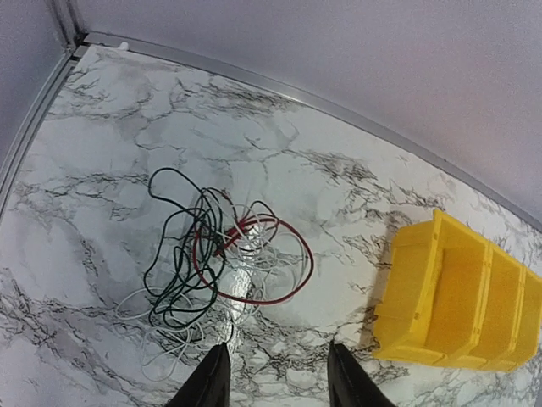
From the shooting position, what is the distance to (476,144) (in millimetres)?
374

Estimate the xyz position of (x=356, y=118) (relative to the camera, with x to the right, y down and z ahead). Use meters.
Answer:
(0.116, -0.131, 0.387)

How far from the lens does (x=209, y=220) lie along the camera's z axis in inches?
11.62

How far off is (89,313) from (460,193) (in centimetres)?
55.6

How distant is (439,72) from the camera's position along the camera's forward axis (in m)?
0.28

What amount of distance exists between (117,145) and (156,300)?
17.4 cm

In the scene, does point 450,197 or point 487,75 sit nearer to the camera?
point 487,75

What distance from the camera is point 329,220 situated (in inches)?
13.19

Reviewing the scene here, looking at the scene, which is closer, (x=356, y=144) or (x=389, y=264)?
(x=389, y=264)

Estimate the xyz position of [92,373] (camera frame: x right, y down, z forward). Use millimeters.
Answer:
(-192, 171, 222)

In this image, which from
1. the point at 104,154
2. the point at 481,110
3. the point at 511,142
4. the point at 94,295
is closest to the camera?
the point at 94,295

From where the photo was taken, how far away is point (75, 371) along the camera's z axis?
216 mm

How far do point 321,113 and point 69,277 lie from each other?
365 millimetres

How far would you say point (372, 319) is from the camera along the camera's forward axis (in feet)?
1.06

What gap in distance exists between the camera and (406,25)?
0.24m

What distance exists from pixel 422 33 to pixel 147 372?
0.46 meters

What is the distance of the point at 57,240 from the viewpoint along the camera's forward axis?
0.24m

